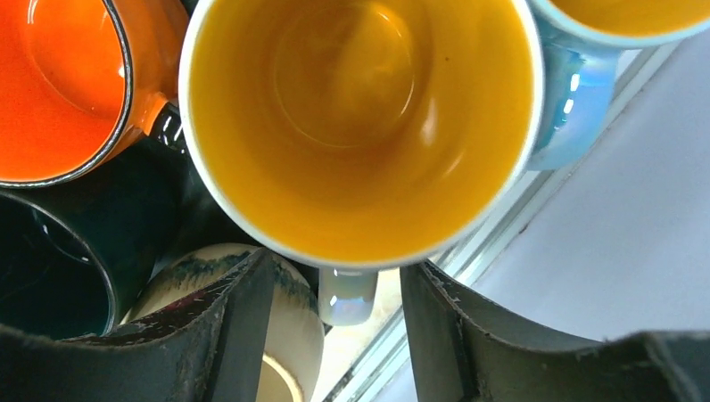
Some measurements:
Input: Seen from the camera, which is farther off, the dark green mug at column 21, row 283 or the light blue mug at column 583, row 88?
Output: the dark green mug
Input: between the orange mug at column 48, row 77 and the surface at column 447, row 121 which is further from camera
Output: the orange mug at column 48, row 77
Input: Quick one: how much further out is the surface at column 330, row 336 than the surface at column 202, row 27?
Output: 19 cm
